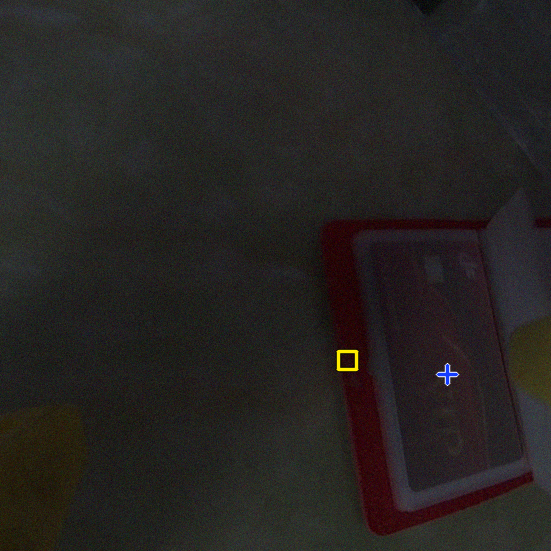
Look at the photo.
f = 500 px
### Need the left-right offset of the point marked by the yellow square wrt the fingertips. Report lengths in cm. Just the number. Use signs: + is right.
0.5

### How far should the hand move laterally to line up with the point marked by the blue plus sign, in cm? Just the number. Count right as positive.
4.2

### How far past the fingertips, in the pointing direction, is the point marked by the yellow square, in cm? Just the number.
6.3

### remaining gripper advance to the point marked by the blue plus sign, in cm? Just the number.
6.9

